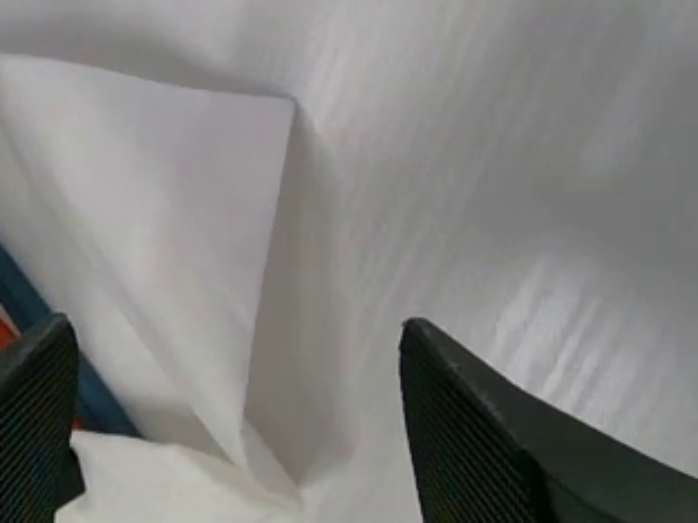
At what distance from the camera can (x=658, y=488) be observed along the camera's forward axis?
84 millimetres

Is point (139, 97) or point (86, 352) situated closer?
point (139, 97)

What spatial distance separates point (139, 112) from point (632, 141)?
117 mm

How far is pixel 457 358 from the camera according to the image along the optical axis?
0.13 metres

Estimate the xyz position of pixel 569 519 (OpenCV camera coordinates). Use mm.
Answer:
(18, 21, 76)

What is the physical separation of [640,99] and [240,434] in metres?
0.12

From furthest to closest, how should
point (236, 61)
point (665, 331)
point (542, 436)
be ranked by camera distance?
1. point (236, 61)
2. point (665, 331)
3. point (542, 436)

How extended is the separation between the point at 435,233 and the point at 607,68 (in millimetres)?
48

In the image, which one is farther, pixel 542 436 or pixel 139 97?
pixel 139 97

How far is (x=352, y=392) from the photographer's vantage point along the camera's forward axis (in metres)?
0.21

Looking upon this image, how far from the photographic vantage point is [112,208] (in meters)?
0.23

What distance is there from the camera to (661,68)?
0.16 m

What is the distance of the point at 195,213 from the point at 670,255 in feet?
0.36

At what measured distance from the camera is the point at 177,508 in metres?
0.24

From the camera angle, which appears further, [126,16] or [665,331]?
[126,16]

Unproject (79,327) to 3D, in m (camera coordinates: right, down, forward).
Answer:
(-0.078, 0.019, 0.247)

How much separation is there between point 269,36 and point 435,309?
7.0 centimetres

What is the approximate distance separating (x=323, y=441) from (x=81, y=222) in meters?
0.09

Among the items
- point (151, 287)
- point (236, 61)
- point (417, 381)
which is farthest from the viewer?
point (151, 287)

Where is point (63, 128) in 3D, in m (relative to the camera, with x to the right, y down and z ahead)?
(-0.077, -0.036, 0.229)

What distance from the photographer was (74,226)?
0.24 m

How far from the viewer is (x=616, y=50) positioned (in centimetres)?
16.1

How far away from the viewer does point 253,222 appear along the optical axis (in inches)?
8.21
